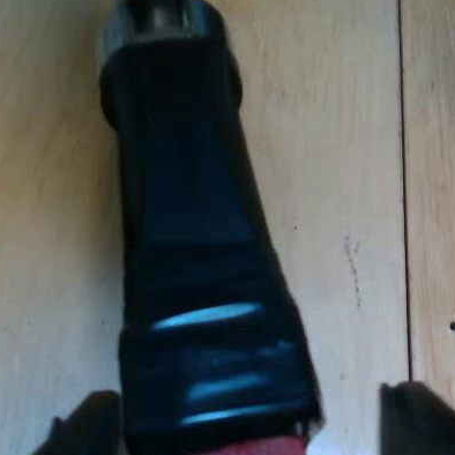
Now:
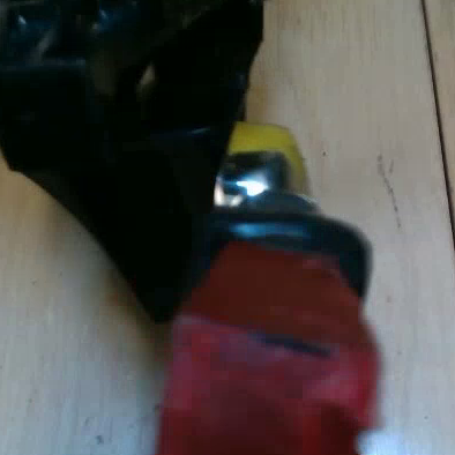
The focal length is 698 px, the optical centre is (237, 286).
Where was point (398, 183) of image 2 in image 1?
[362, 265]
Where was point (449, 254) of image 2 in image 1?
[402, 340]
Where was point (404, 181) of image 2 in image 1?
[367, 264]
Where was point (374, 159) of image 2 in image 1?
[341, 239]
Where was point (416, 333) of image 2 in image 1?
[364, 414]
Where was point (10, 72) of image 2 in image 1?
moved
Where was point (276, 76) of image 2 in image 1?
[257, 146]
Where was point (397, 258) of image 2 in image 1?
[354, 338]
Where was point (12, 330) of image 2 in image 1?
out of view
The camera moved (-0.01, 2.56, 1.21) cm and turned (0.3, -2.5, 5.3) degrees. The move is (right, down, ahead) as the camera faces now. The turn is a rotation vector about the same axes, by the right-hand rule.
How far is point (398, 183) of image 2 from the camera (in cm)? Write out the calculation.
Match in image 1: (362, 265)
Lens distortion: small
Without the rotation = (362, 265) rotated by (-0.3, 2.5, -5.3) degrees = (391, 256)
Shift in y = 256 − 183 = 73 px
Pixels from centre = 256 − 286 = -30 px
Depth = (focal length × move down − pixels from centre × move ahead) / shift = (698 × 2.56 − (-30) × 1.21) / 73 = (1786.88 − (-36.3)) / 73 = 1823.18 / 73 = 25.0 cm
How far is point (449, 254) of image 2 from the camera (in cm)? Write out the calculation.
Match in image 1: (402, 340)
Lens distortion: small
Without the rotation = (402, 340) rotated by (-0.3, 2.5, -5.3) degrees = (439, 327)
Shift in y = 327 − 254 = 73 px
Pixels from centre = 327 − 286 = 41 px
Depth = (focal length × move down − pixels from centre × move ahead) / shift = (698 × 2.56 − 41 × 1.21) / 73 = (1786.88 − 49.61) / 73 = 1737.27 / 73 = 23.8 cm
